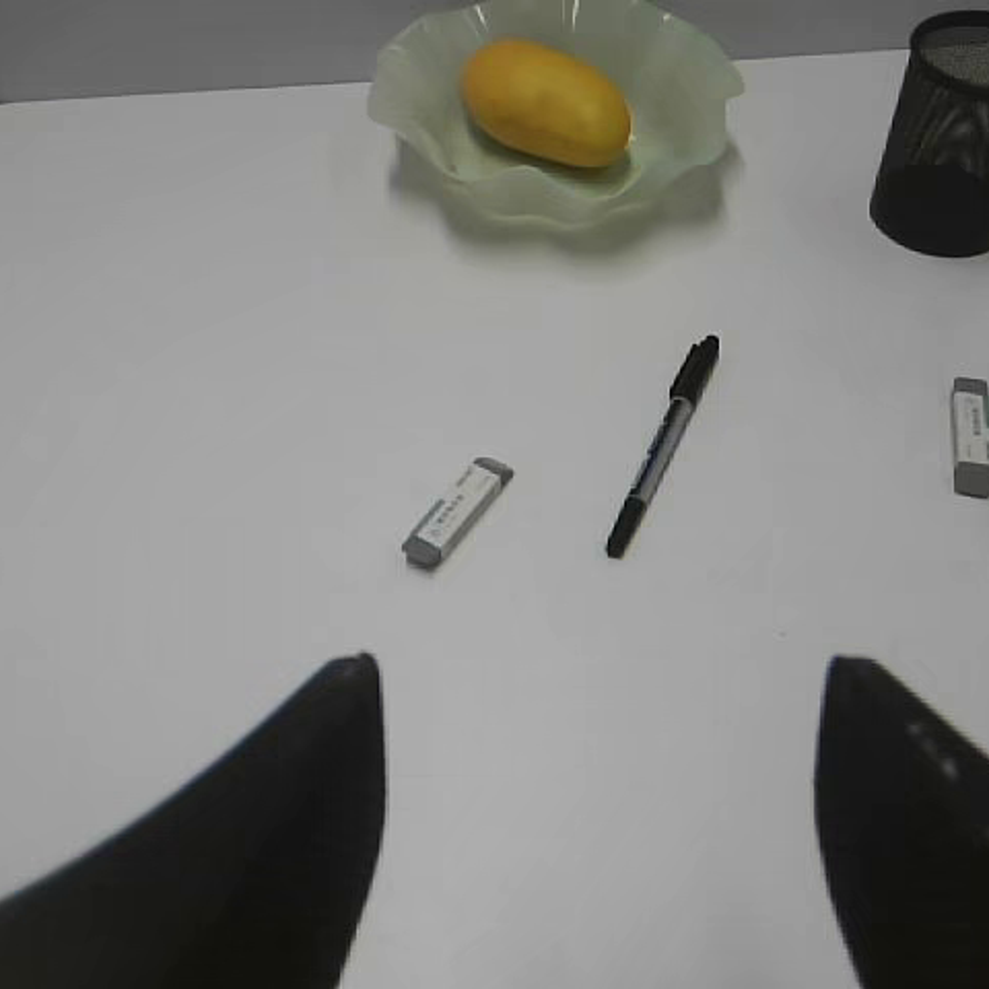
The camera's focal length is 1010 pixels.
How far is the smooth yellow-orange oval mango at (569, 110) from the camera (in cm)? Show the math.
True size ≈ 10.3 cm
Edge pixels: (465, 76), (629, 130)
Apparent size = sqrt((629 - 465)^2 + (130 - 76)^2) = 173 px
Distance from the camera = focal length * true size / apparent size = 1010 * 10.3 / 173 = 60.1 cm
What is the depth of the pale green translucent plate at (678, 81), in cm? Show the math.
True size ≈ 19.7 cm
Edge pixels: (369, 113), (724, 113)
Apparent size = 724 - 369 = 355 px
Distance from the camera = focal length * true size / apparent size = 1010 * 19.7 / 355 = 56.0 cm
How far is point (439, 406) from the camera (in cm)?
48.0
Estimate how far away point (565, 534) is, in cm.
43.0
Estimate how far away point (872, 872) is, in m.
0.100
